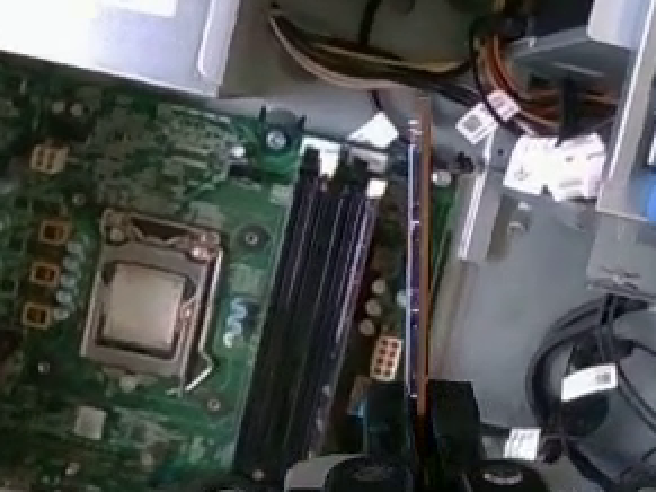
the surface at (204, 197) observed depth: 15.0 inches
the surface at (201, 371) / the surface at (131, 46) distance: 7.6 inches
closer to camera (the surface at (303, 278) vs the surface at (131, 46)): The surface at (131, 46)
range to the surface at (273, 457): 15.5 inches
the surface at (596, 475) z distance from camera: 15.8 inches
